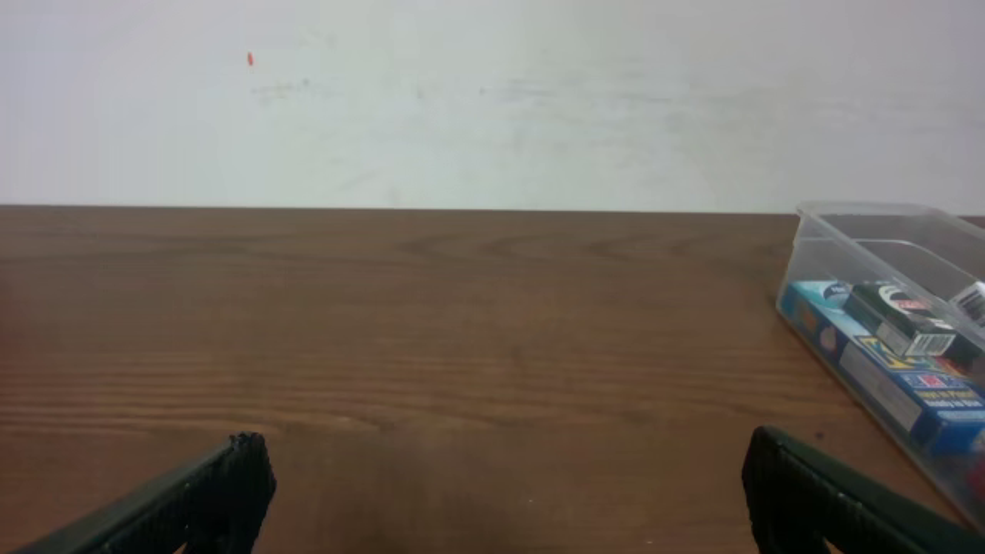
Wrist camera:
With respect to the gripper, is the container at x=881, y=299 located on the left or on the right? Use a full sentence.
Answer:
In this image, the container at x=881, y=299 sits on the gripper's right.
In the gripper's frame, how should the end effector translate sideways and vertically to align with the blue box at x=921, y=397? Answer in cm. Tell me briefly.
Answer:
Go 26.7 cm to the right and 13.2 cm down.
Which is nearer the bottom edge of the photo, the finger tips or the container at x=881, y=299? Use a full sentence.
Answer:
The finger tips are closer to the bottom edge than the container at x=881, y=299.
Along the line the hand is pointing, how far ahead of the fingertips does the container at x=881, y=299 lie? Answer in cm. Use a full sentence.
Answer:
Depth-wise, along the approach, the container at x=881, y=299 lies in front of the fingers by 24.7 cm.
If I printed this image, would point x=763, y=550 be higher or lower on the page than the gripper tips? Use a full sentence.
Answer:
In the image, point x=763, y=550 appears lower than the gripper tips.
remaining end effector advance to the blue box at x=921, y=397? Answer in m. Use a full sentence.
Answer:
To be level with the blue box at x=921, y=397, the gripper must still advance 0.176 m.
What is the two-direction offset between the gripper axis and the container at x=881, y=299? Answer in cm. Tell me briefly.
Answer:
Go 28.0 cm to the right and 10.0 cm down.
